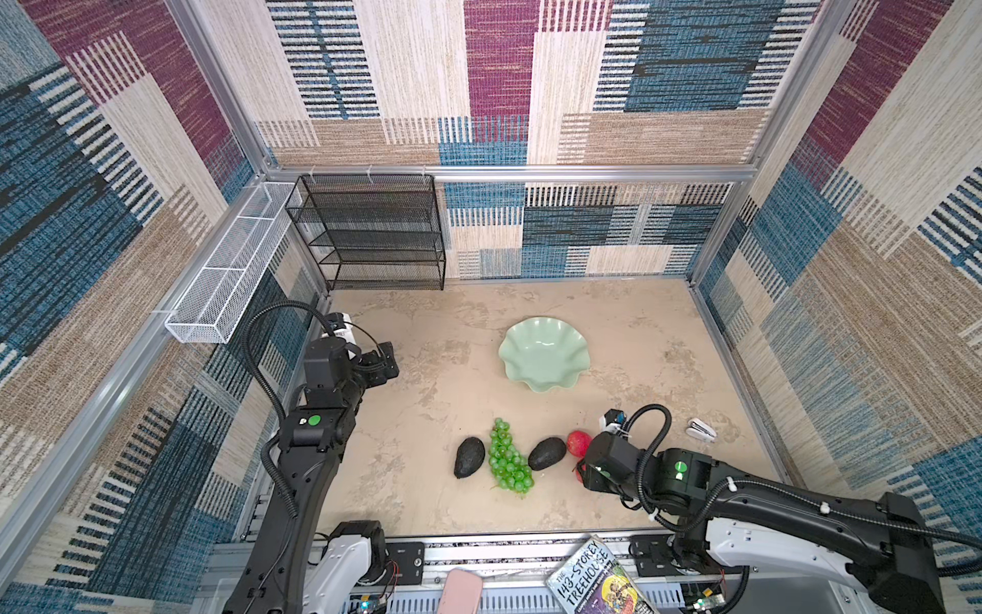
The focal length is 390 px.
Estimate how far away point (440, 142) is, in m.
0.919
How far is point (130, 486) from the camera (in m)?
0.603
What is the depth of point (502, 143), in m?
0.929
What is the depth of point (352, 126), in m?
0.885
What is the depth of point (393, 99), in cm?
83.9
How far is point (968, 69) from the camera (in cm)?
53.5
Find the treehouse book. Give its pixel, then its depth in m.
(592, 580), 0.709 m
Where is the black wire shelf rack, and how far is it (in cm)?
(364, 232), 112.5 cm
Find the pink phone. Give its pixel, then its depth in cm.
(463, 591), 70.1 cm
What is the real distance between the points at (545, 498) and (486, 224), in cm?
72.9
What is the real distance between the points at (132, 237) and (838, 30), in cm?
129.8
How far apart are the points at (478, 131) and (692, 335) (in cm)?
79.5
